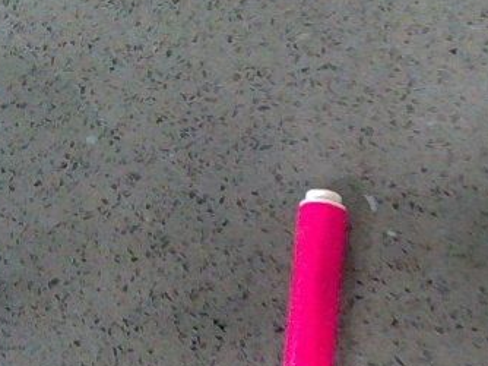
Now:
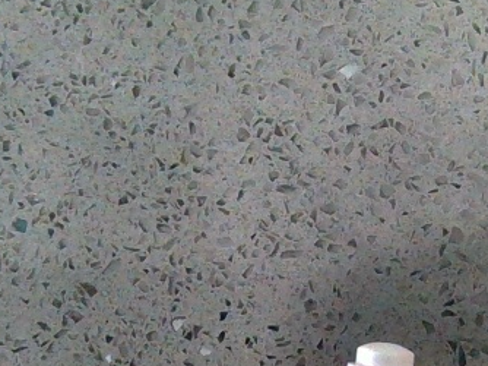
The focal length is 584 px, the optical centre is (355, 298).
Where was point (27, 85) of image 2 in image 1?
[97, 52]
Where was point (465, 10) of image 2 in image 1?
out of view
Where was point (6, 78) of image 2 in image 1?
[84, 48]
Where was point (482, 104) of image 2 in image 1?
[384, 52]
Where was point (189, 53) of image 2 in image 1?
[203, 29]
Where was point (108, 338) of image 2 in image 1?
[148, 207]
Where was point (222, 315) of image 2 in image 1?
[222, 187]
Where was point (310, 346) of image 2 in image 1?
[278, 203]
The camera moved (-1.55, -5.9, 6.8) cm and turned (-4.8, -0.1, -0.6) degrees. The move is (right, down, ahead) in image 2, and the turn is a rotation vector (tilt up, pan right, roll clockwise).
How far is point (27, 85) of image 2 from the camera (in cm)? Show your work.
Same point in image 1: (97, 52)
Lens distortion: too large to triangulate
Estimated depth ≈ 13.8 cm
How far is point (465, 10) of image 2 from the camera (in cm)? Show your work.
Same point in image 1: out of view, so can't triangulate
Estimated depth ≈ 12.3 cm
